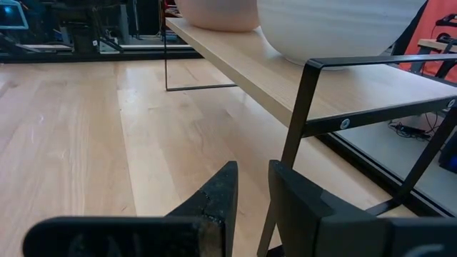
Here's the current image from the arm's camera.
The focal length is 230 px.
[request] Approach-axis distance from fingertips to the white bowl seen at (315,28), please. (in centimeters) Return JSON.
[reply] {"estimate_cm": 11.5}
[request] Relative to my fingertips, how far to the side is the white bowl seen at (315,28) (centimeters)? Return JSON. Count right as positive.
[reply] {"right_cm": 6.1}
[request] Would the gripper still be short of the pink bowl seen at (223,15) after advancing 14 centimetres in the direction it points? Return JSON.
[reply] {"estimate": true}
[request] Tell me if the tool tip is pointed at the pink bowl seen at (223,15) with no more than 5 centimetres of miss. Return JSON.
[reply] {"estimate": false}
